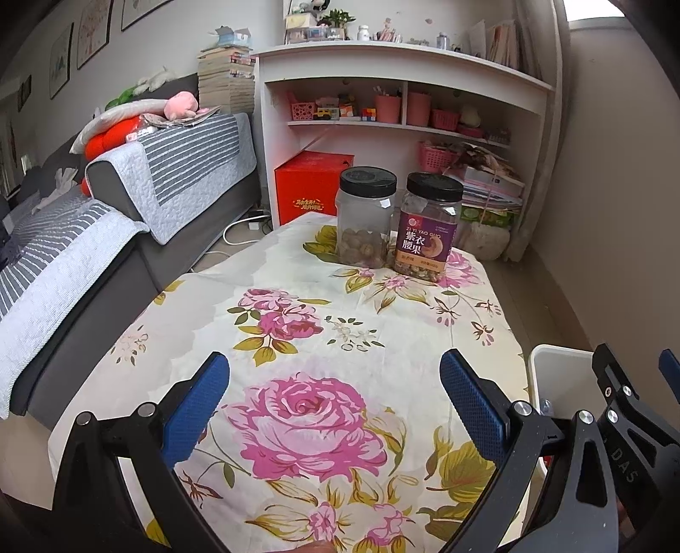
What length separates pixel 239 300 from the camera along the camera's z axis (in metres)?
0.402

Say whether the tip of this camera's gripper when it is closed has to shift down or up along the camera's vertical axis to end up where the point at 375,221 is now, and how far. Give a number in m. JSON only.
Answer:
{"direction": "up", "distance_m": 0.129}

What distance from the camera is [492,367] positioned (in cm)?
29.5

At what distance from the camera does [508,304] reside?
742 mm

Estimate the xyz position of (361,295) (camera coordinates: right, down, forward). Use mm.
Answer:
(42, 21, 413)

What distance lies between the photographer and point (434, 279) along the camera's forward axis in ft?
1.399

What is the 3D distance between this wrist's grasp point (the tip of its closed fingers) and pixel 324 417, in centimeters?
17.3

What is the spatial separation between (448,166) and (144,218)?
1.091 metres

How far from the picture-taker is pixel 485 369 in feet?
0.965

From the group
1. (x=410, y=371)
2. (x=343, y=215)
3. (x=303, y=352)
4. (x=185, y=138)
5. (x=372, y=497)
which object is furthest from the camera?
(x=185, y=138)

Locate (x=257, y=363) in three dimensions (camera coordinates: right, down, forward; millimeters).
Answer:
(-98, 105, 313)

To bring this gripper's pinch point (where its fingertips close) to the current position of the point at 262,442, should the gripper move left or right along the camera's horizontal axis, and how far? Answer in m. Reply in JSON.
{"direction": "left", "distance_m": 0.077}

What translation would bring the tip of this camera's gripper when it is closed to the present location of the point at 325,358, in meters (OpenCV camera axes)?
(-0.011, 0.062, 0.191)

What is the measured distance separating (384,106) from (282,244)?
0.787m

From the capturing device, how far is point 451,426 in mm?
240

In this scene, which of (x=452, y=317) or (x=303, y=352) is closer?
(x=303, y=352)

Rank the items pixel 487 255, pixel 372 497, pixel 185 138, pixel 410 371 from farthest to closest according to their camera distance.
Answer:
pixel 487 255 → pixel 185 138 → pixel 410 371 → pixel 372 497

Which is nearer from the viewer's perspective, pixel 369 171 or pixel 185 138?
pixel 369 171

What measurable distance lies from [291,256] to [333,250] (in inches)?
3.24

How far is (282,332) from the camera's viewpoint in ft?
1.163

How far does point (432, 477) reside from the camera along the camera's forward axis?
197 millimetres

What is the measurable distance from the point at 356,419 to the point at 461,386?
0.205 m

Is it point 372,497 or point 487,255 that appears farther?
point 487,255

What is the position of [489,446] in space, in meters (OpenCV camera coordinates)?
(0.049, 0.052, 0.061)

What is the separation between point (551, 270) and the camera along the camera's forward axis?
732 mm

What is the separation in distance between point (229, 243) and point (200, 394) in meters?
1.032

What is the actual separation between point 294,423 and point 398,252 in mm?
309
